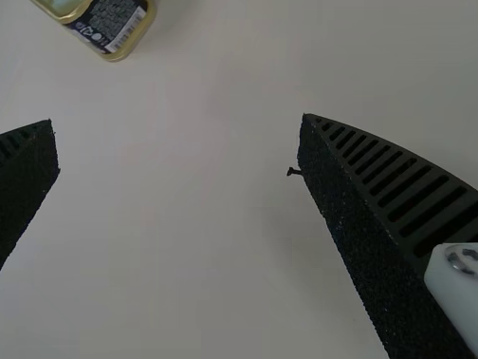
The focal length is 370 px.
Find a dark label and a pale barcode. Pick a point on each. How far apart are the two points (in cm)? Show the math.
Dark label: at (101, 16), depth ≈ 23.4 cm
Pale barcode: at (125, 32), depth ≈ 25.4 cm
Difference in the image plane ≈ 1.2 cm
Depth difference = 25.4 - 23.4 = 2.0 cm
Distance = sqrt(difference in the image plane^2 + depth difference^2) = sqrt(1.2^2 + 2.0^2) = 2.3 cm
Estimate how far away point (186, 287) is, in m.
0.19
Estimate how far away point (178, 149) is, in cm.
21.9
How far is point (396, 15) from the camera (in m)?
0.18
